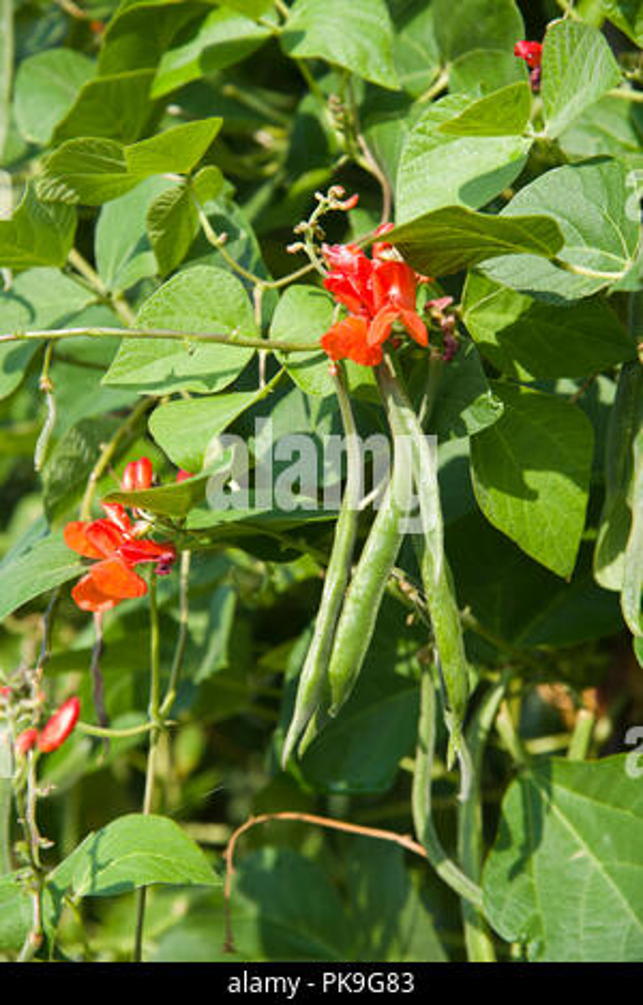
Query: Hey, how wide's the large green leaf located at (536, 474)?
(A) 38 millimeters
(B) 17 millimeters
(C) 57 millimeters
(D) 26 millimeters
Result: C
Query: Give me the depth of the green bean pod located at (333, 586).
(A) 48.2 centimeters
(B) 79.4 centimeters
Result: B
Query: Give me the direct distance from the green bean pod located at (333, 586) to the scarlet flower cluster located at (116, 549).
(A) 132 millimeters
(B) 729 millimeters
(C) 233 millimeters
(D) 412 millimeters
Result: A
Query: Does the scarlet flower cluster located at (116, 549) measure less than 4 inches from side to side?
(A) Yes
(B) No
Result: A
